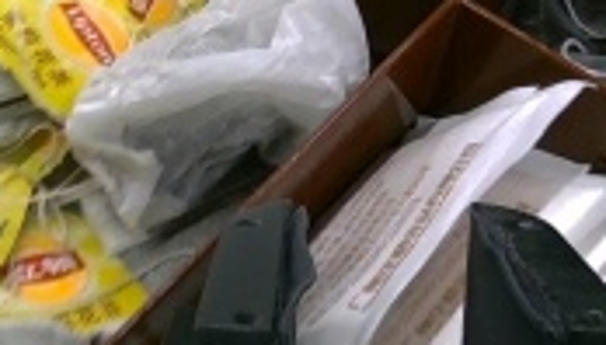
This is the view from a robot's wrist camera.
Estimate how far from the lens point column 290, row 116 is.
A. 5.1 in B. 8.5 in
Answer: A. 5.1 in
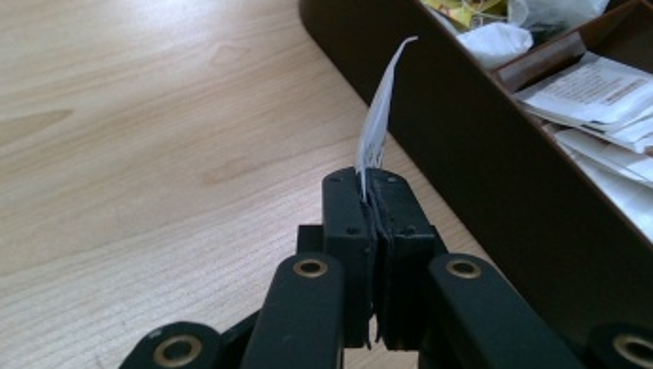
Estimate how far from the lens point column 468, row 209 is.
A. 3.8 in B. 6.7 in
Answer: B. 6.7 in
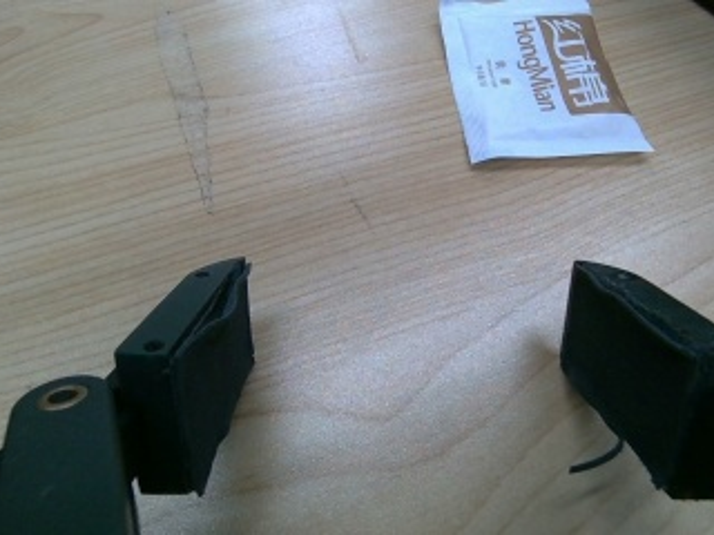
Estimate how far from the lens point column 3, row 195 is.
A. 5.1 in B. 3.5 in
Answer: A. 5.1 in
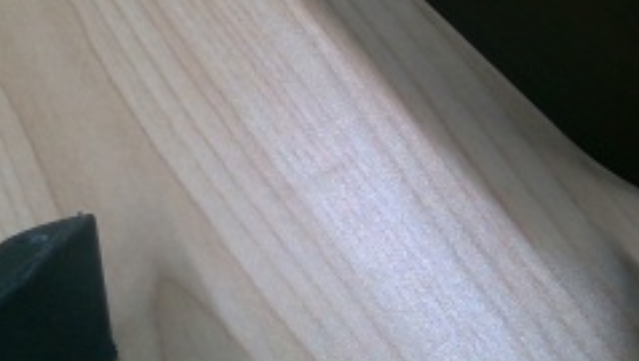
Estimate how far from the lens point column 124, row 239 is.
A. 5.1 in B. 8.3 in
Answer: A. 5.1 in
